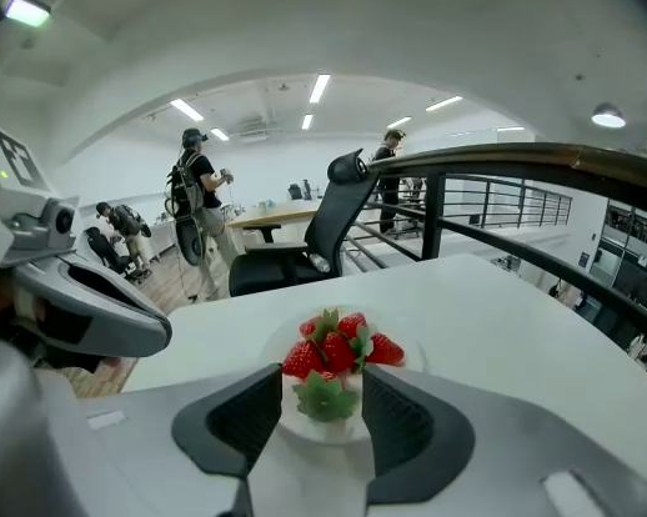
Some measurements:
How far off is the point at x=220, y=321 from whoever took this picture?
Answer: 22.5 centimeters, roughly.
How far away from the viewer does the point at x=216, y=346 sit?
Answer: That's 18.2 centimeters.
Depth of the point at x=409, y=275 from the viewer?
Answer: Close to 28.5 centimeters.
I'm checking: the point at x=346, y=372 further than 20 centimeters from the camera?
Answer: No.
